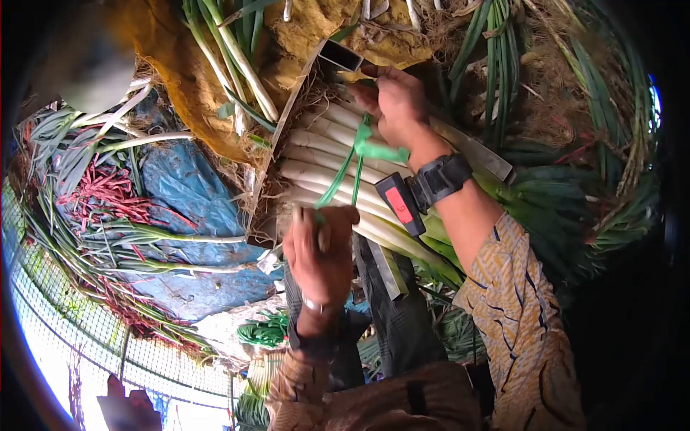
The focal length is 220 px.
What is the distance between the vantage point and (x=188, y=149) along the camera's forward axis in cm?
48.8

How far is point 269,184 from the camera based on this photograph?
24.2cm

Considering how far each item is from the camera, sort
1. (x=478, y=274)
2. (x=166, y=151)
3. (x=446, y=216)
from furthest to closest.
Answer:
(x=166, y=151) > (x=446, y=216) > (x=478, y=274)

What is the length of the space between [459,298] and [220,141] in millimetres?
611

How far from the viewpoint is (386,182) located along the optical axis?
0.221 meters

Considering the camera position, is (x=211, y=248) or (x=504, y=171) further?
(x=211, y=248)

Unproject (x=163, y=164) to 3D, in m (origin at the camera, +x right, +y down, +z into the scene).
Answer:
(-0.518, -0.134, 0.484)

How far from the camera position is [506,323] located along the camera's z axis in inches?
5.00

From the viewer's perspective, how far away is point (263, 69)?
0.431 m

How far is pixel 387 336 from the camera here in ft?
1.452

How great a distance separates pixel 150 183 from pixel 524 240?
84.2cm

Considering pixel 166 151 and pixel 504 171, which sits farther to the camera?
pixel 166 151

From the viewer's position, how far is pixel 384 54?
17.87 inches

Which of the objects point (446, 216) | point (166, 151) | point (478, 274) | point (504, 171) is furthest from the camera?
point (166, 151)

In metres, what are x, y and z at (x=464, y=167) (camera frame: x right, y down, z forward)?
(0.111, -0.038, 0.173)

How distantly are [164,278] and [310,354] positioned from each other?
0.928m

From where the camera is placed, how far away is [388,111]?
0.690ft

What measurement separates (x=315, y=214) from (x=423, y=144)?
0.402 ft

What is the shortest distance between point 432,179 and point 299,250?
0.136 metres

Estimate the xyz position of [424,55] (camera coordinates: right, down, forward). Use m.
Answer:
(0.226, -0.418, 0.458)

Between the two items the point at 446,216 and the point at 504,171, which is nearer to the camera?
the point at 446,216

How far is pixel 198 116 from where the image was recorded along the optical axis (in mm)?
451

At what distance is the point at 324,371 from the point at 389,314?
262mm
